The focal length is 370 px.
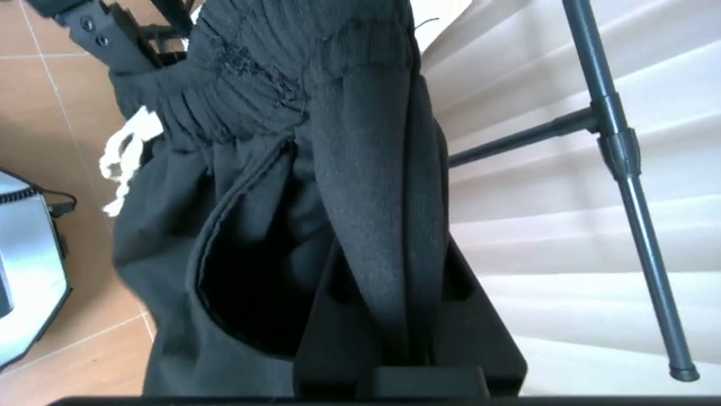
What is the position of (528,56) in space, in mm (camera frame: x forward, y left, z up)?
(852, -399, 341)

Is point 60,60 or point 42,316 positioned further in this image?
point 60,60

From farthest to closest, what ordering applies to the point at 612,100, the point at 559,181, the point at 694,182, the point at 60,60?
the point at 60,60 → the point at 559,181 → the point at 694,182 → the point at 612,100

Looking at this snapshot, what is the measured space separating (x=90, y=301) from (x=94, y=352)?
14.2 centimetres

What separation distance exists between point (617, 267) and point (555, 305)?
0.199 metres

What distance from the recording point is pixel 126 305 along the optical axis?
1.089 m

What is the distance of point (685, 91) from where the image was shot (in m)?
0.650

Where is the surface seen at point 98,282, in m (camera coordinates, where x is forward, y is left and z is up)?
(1.058, 0.762, -0.234)

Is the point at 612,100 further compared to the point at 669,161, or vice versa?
the point at 669,161

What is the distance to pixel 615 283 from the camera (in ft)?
2.708

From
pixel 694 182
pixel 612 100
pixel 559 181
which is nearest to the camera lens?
pixel 612 100

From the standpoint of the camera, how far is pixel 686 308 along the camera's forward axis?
72.4cm

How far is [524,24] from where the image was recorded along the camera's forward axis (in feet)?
2.767

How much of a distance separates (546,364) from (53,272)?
1266mm

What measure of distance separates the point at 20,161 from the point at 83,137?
166 millimetres

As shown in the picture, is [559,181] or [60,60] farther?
[60,60]

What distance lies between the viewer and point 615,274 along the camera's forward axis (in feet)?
2.691

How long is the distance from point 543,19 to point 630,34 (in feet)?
0.593

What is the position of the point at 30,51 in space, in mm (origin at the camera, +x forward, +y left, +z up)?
(1058, 960, 442)

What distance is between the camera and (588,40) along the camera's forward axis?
1.318ft

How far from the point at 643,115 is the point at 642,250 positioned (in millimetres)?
430

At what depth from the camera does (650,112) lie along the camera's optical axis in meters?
0.696

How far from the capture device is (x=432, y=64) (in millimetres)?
1076
